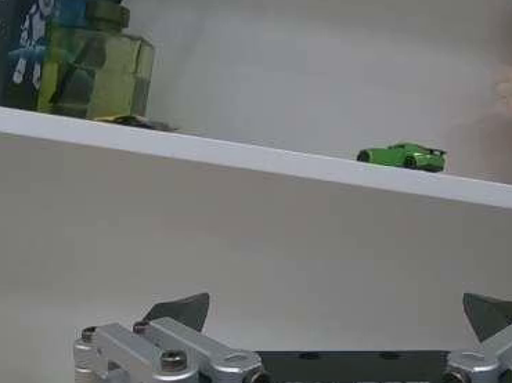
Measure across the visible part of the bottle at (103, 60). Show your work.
True span: about 9.4 cm
Edges: (47, 52), (151, 67)
Span in pixels = sqrt((151 - 47)^2 + (67 - 52)^2) = 105 px
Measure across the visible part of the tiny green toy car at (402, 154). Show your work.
True span: about 7.2 cm
Edges: (365, 149), (445, 161)
Span in pixels = sqrt((445 - 365)^2 + (161 - 149)^2) = 81 px
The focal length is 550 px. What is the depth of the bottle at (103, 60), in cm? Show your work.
Depth = focal length * true span / span in pixels = 550 * 9.4 / 105 = 49.2 cm
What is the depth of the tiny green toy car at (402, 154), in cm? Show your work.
Depth = focal length * true span / span in pixels = 550 * 7.2 / 81 = 48.9 cm
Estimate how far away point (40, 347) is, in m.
0.638
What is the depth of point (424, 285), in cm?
66.8
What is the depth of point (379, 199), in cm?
66.2
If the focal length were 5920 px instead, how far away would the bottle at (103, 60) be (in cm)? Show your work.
Depth = focal length * true span / span in pixels = 5920 * 9.4 / 105 = 530.0 cm
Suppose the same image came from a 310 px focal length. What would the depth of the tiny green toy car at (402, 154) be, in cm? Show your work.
Depth = focal length * true span / span in pixels = 310 * 7.2 / 81 = 27.6 cm
